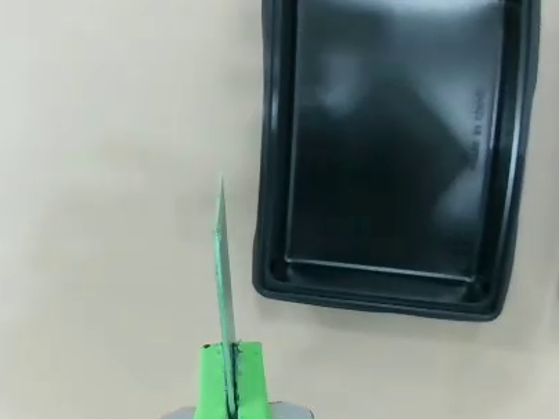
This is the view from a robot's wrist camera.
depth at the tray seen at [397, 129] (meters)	0.268
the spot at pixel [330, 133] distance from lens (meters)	0.275
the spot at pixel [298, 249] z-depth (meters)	0.293
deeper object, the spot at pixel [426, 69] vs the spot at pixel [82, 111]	spot at pixel [82, 111]
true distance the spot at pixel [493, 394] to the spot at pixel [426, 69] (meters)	0.209
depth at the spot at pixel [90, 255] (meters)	0.324
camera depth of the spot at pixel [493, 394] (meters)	0.294
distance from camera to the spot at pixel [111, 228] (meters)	0.316
